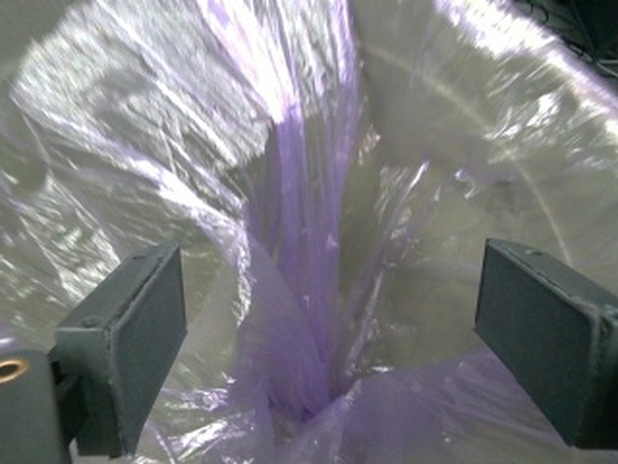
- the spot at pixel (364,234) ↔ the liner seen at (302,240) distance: 4.9 cm
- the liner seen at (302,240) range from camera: 15.3 cm
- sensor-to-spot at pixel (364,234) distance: 19.4 cm
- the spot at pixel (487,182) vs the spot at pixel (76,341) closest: the spot at pixel (76,341)
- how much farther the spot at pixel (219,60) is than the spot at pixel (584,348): 6.5 cm
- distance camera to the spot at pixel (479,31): 13.2 cm
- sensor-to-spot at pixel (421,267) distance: 18.9 cm
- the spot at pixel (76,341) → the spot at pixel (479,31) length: 13.7 cm
